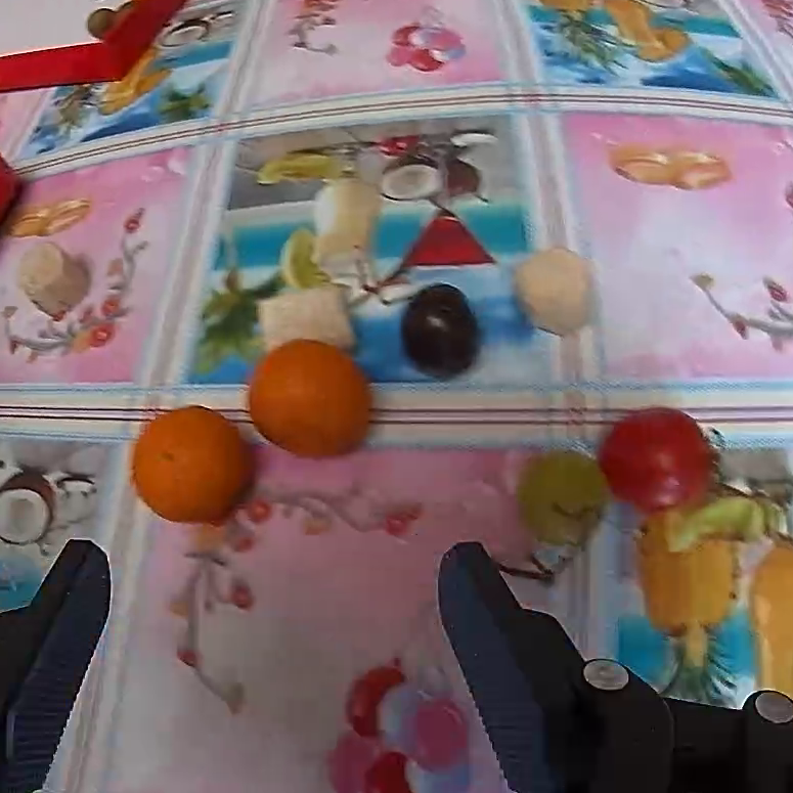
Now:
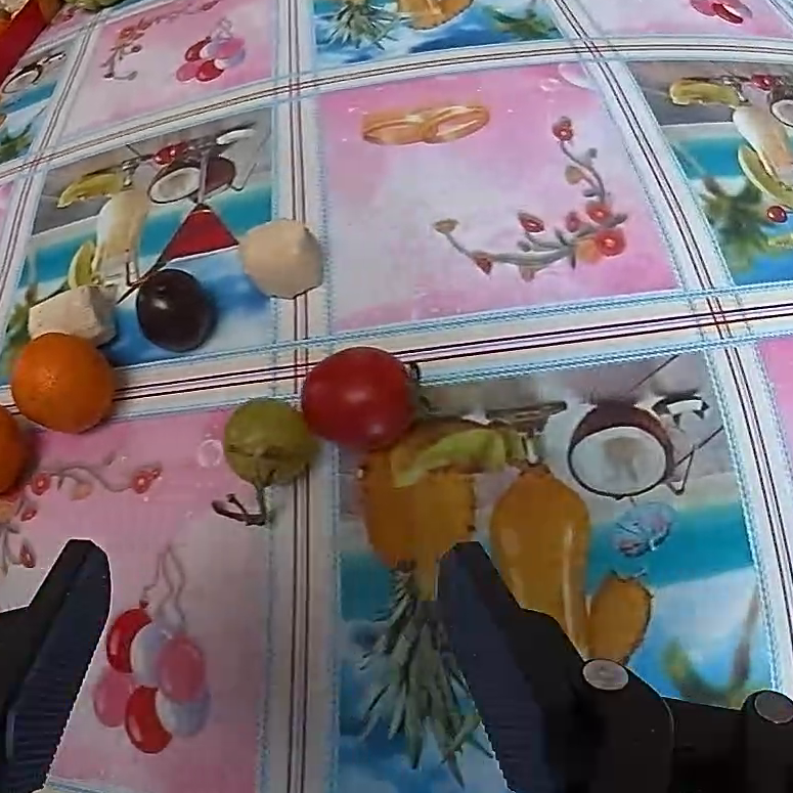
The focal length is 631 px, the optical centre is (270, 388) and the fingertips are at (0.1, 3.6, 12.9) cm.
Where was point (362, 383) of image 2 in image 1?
[666, 443]
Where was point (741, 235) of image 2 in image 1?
out of view
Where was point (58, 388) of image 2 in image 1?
[312, 405]
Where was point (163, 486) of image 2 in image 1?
[421, 529]
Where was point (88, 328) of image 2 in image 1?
[340, 338]
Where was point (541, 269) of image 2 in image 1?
[788, 341]
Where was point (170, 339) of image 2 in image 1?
[433, 361]
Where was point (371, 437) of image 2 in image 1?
[662, 499]
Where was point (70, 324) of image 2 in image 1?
[321, 331]
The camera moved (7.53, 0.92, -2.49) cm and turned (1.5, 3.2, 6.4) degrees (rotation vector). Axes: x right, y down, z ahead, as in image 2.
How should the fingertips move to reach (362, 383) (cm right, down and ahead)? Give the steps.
Same point in image 1: (666, 443)
Lens distortion: too large to triangulate
Depth ~ 17.2 cm
Right of the camera = (x - centre x) * depth / focal length = (362 - 270) * 17.2 / 631 = 2.5 cm
Down from the camera = (y - centre y) * depth / focal length = (383 - 388) * 17.2 / 631 = -0.1 cm
Offset = (right, down, depth) - fingertips = (2.5, -0.1, 17.2) - (0.1, 3.6, 12.9) = (2.4, -3.7, 4.3) cm
Would closing now pinch that exact spot? no
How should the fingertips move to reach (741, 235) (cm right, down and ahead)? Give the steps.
Same point in image 1: out of view, so can't triangulate
Depth ~ 17.9 cm
Right of the camera ~ 17.3 cm
Down from the camera ~ -5.6 cm
Offset = (right, down, depth) - fingertips = (17.3, -5.6, 17.9) - (0.1, 3.6, 12.9) = (17.2, -9.2, 5.0) cm
Would closing now pinch that exact spot? no
